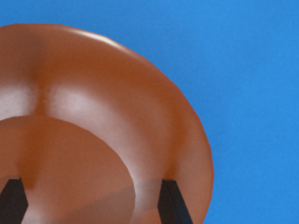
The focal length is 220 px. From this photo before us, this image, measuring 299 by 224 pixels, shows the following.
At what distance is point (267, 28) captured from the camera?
0.385ft

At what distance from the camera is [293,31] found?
0.12 metres

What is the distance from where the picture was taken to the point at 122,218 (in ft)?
0.45

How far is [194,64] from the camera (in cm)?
11.6

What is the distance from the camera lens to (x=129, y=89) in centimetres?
9.7

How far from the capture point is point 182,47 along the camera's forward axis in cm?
11.1

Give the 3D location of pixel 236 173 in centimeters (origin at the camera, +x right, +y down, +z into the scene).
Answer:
(6.6, 4.2, 14.8)

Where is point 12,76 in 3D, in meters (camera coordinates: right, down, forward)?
(-0.062, -0.019, 0.085)

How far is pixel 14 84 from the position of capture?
88 millimetres

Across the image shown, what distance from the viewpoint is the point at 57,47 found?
0.08 m

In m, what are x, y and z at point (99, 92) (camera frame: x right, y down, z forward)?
(-0.023, -0.009, 0.098)

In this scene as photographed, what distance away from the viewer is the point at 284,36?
4.78 inches
